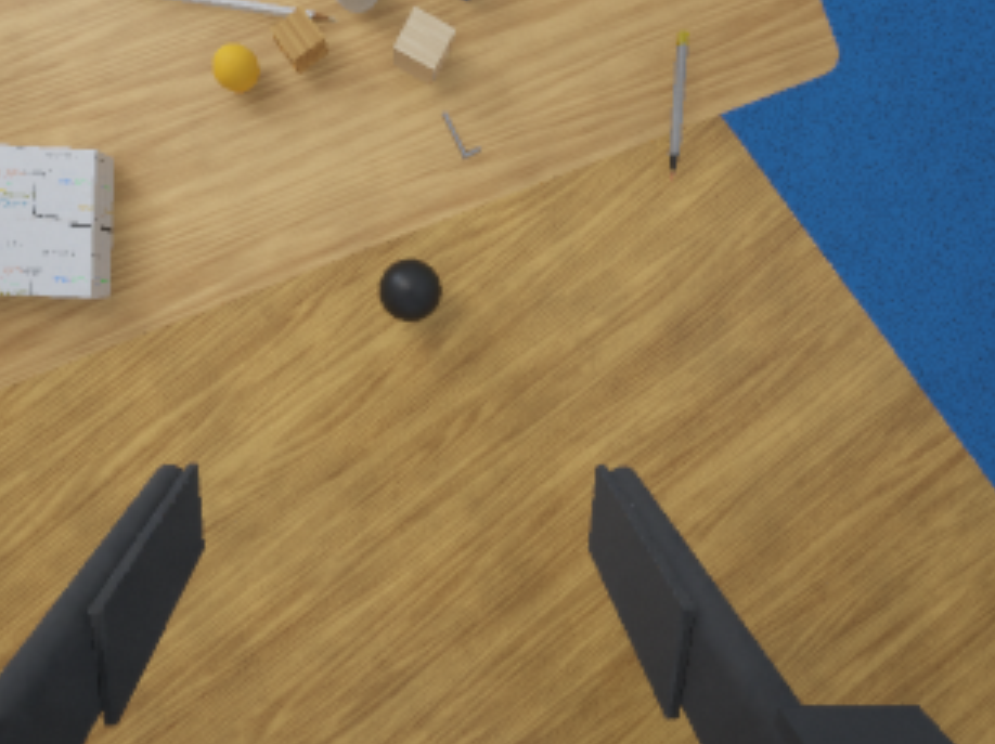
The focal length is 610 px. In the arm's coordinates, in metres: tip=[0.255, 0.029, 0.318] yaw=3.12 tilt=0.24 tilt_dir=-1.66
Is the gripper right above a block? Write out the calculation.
Block: pixel (424, 47)
Going straight down, the gripper lands at: (393, 360)
Gap right in the picture ≈ 0.016 m
Gap up in the picture ≈ 0.209 m
Picture right, in the arm's axes = (cos(yaw), sin(yaw)) = (cos(3.12), sin(3.12)) = (-1.000, 0.022)
Picture up, in the arm's axes = (-sin(yaw), cos(yaw)) = (-0.022, -1.000)
Move = gap right · picture right + gap up · picture up = 0.016 · (-1.000, 0.022) + 0.209 · (-0.022, -1.000) = (-0.021, -0.209) m
Target = tip + move = (0.255, 0.029) + (-0.021, -0.209) = (0.234, -0.180) m
Distance to move = √((-0.021)² + (-0.209)²) = 0.210 m
Lined up (within 0.02 m)? 0.210 ≥ 0.02, so no
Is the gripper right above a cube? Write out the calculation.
Cube: pixel (300, 40)
Going straight down, the gripper lands at: (393, 360)
Gap right in the picture ≈ -0.065 m
Gap up in the picture ≈ 0.212 m
Picture right, in the arm's axes = (cos(yaw), sin(yaw)) = (cos(3.12), sin(3.12)) = (-1.000, 0.022)
Picture up, in the arm's axes = (-sin(yaw), cos(yaw)) = (-0.022, -1.000)
Move = gap right · picture right + gap up · picture up = -0.065 · (-1.000, 0.022) + 0.212 · (-0.022, -1.000) = (0.060, -0.213) m
Target = tip + move = (0.255, 0.029) + (0.060, -0.213) = (0.315, -0.184) m
Distance to move = √(0.060² + (-0.213)²) = 0.221 m
Lined up (within 0.02 m)? 0.221 ≥ 0.02, so no
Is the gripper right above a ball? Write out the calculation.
Ball: pixel (411, 290)
Going straight down, the gripper lands at: (393, 360)
Gap right in the picture ≈ 0.011 m
Gap up in the picture ≈ 0.049 m
Picture right, in the arm's axes = (cos(yaw), sin(yaw)) = (cos(3.12), sin(3.12)) = (-1.000, 0.022)
Picture up, in the arm's axes = (-sin(yaw), cos(yaw)) = (-0.022, -1.000)
Move = gap right · picture right + gap up · picture up = 0.011 · (-1.000, 0.022) + 0.049 · (-0.022, -1.000) = (-0.012, -0.049) m
Target = tip + move = (0.255, 0.029) + (-0.012, -0.049) = (0.243, -0.020) m
Distance to move = √((-0.012)² + (-0.049)²) = 0.050 m
Lined up (within 0.02 m)? 0.050 ≥ 0.02, so no
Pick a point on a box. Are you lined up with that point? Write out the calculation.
Box: pixel (1, 219)
Going straight down, the gripper lands at: (393, 360)
Gap right in the picture ≈ -0.252 m
Gap up in the picture ≈ 0.091 m
Picture right, in the arm's axes = (cos(yaw), sin(yaw)) = (cos(3.12), sin(3.12)) = (-1.000, 0.022)
Picture up, in the arm's axes = (-sin(yaw), cos(yaw)) = (-0.022, -1.000)
Move = gap right · picture right + gap up · picture up = -0.252 · (-1.000, 0.022) + 0.091 · (-0.022, -1.000) = (0.250, -0.097) m
Target = tip + move = (0.255, 0.029) + (0.250, -0.097) = (0.505, -0.068) m
Distance to move = √(0.250² + (-0.097)²) = 0.268 m
Lined up (within 0.02 m)? 0.268 ≥ 0.02, so no
